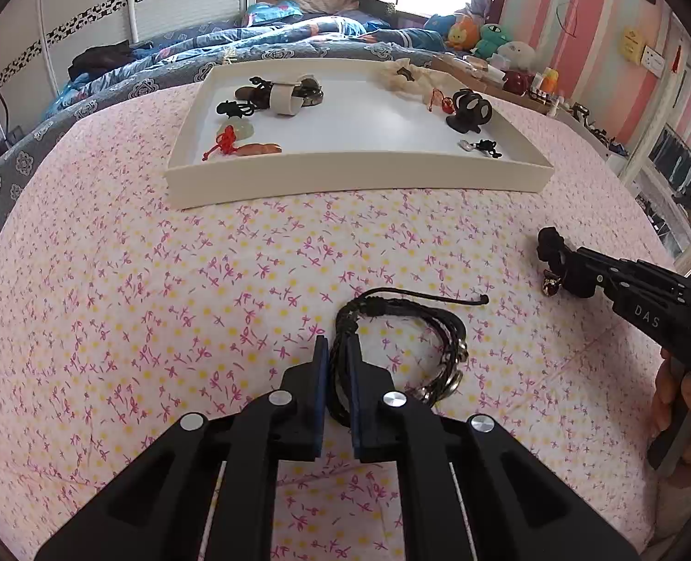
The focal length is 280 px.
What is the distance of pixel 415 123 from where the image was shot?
0.263m

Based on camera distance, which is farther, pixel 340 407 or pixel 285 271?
pixel 285 271

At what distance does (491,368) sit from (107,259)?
0.239 meters

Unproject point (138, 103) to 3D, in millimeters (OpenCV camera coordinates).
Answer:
(-290, -250, 263)

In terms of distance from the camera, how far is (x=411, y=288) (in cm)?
15.4

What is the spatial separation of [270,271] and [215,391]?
6.8cm

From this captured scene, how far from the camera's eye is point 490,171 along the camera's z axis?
197 millimetres

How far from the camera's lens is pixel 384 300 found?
0.144 metres

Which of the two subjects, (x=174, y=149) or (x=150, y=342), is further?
(x=174, y=149)

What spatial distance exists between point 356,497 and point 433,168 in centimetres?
20.1

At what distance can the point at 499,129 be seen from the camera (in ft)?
0.868

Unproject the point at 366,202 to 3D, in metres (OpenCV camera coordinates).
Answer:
(0.014, -0.052, 0.185)

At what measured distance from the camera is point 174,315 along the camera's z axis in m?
0.127

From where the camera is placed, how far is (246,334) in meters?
0.128

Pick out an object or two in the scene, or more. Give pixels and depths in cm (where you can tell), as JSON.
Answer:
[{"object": "bed", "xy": [152, 303], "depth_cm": 12.7}, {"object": "black braided cord bracelet", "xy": [406, 322]}, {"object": "white tray", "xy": [360, 179], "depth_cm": 18.1}]

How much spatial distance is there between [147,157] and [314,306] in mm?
209

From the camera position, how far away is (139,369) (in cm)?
10.8

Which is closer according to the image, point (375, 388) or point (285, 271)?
point (375, 388)
